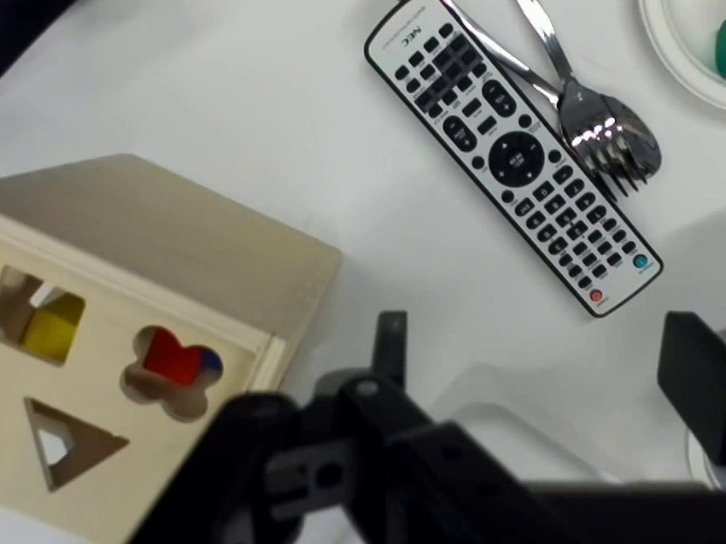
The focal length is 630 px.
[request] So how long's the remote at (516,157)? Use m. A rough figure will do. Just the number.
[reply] 0.22
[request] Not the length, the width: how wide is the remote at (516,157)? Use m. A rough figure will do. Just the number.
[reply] 0.05
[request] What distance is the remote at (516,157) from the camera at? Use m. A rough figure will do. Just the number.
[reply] 0.35
